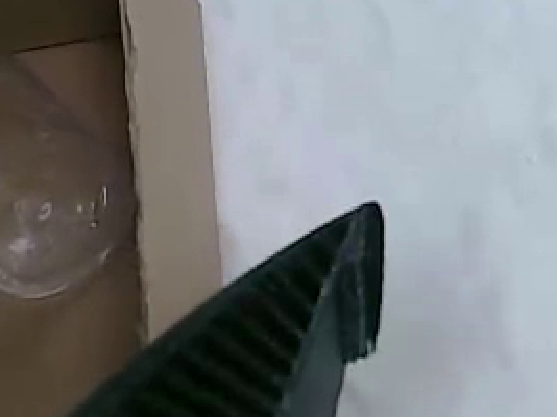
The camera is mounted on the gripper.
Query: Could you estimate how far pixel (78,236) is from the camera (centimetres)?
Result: Pixel (78,236) sits about 22.2 centimetres away.
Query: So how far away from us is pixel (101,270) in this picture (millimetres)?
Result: 219 millimetres from the camera.
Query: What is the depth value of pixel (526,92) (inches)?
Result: That's 8.0 inches.
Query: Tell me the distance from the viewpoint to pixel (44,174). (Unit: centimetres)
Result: Roughly 22.6 centimetres from the viewpoint.
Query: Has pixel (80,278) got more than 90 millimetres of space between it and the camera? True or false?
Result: true
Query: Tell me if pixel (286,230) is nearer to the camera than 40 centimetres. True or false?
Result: true
